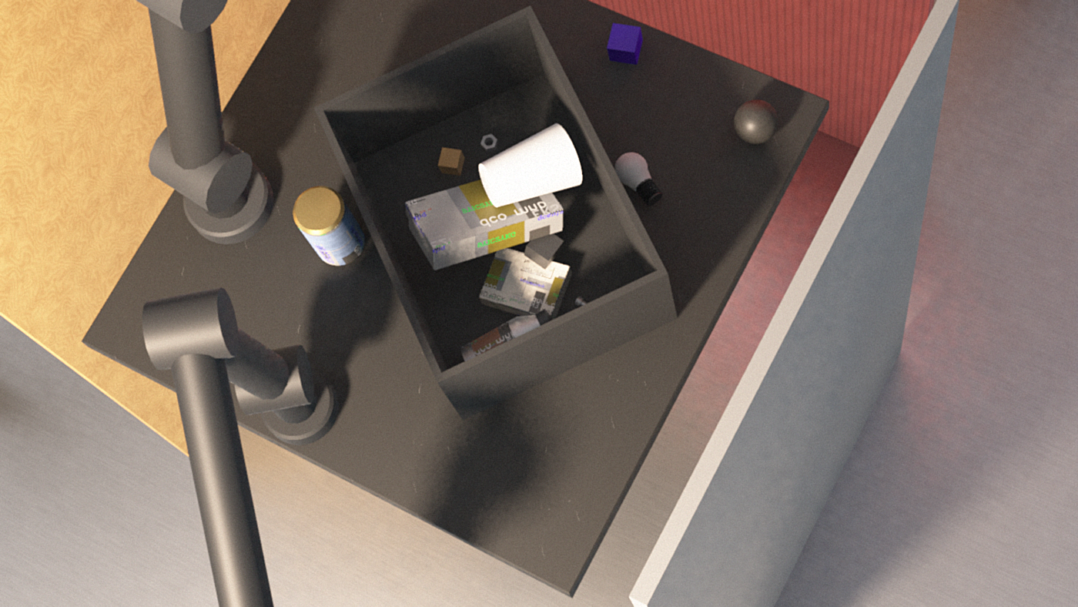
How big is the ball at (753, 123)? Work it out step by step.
Actual size ≈ 5.4 cm
Endpoints: (740, 137), (771, 106)
Size in the image = sqrt((771 - 740)^2 + (137 - 106)^2) = 44 px
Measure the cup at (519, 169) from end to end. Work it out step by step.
Actual size ≈ 11.8 cm
Endpoints: (483, 182), (574, 151)
Size in the image = sqrt((574 - 483)^2 + (182 - 151)^2) = 96 px
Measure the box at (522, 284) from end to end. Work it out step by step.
Actual size ≈ 10.1 cm
Endpoints: (488, 274), (563, 296)
Size in the image = sqrt((563 - 488)^2 + (296 - 274)^2) = 78 px
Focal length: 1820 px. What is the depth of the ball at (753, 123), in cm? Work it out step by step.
Distance = focal length * actual size / size in the image = 1820 * 5.4 / 44 = 223.4 cm
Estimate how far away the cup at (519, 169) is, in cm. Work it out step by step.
Distance = focal length * actual size / size in the image = 1820 * 11.8 / 96 = 223.7 cm
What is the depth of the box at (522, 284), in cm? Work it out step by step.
Distance = focal length * actual size / size in the image = 1820 * 10.1 / 78 = 235.7 cm
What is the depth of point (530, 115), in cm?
241.6
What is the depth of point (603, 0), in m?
3.312
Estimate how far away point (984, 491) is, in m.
3.105
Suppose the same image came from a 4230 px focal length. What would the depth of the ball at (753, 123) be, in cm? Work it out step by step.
Distance = focal length * actual size / size in the image = 4230 * 5.4 / 44 = 519.1 cm
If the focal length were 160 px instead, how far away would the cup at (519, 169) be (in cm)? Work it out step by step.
Distance = focal length * actual size / size in the image = 160 * 11.8 / 96 = 19.7 cm
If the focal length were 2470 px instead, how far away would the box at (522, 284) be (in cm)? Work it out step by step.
Distance = focal length * actual size / size in the image = 2470 * 10.1 / 78 = 319.8 cm
